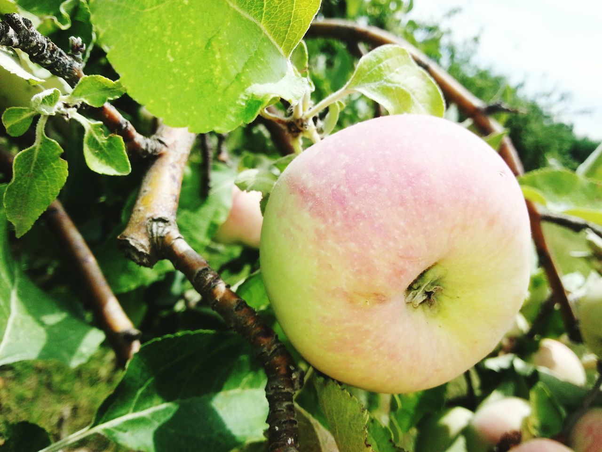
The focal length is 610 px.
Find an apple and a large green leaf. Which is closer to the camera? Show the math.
Apple: pixel (397, 252), depth ≈ 15.0 cm
Large green leaf: pixel (396, 83), depth ≈ 18.0 cm
Compare the depths: 15.0 < 18.0
Closer to the camera: apple
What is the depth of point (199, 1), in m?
0.136
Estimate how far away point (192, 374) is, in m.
0.189
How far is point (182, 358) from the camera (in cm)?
18.9
